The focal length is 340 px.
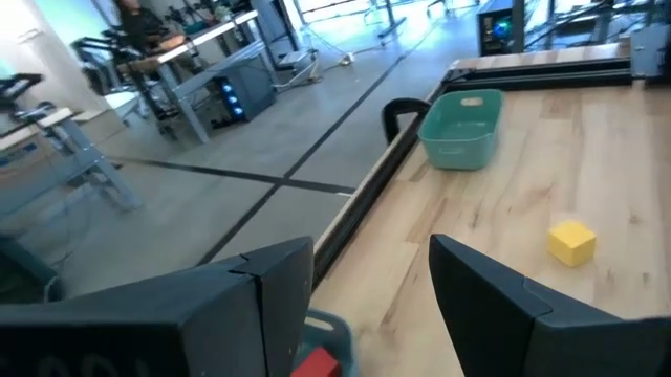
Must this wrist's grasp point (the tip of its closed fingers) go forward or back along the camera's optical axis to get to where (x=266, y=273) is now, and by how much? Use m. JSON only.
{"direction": "back", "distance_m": 0.041}

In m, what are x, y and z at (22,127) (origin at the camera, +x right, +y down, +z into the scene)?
(-1.750, -0.357, 1.859)

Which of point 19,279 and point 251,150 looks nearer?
point 19,279

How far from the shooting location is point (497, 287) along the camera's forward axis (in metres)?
0.068

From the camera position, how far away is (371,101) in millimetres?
2817

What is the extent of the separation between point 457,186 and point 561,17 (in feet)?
9.139

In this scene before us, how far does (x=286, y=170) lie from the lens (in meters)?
2.317

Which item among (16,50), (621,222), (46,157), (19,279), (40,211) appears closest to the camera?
(621,222)

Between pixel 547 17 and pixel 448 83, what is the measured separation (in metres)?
2.468

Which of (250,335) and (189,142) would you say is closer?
(250,335)

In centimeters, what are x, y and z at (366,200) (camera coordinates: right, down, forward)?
(4.0, 1.3, 50.0)

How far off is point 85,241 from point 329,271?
2605mm

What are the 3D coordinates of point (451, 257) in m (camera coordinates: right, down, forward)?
(0.029, 0.017, 0.087)

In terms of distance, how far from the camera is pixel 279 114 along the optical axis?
3202 mm

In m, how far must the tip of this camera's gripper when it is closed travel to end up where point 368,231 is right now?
0.360

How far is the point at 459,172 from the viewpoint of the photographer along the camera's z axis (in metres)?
0.509

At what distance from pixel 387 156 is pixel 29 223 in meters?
3.132

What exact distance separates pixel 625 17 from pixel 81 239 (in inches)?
160.25

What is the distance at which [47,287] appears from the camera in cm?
184.4

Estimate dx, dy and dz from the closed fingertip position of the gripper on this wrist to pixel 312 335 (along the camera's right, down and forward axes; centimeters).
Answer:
(-3.6, 12.4, 22.6)

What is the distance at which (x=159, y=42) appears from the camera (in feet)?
9.402

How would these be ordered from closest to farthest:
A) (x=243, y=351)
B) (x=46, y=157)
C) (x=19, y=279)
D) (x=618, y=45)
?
(x=243, y=351)
(x=618, y=45)
(x=19, y=279)
(x=46, y=157)

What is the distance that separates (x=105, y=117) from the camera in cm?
433.2

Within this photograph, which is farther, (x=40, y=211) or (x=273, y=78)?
(x=273, y=78)

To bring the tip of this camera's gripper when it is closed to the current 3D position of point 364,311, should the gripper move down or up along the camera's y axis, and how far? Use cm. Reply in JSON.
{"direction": "down", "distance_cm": 11.2}

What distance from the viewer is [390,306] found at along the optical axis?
1.198ft

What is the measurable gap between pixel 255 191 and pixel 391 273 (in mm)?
1924
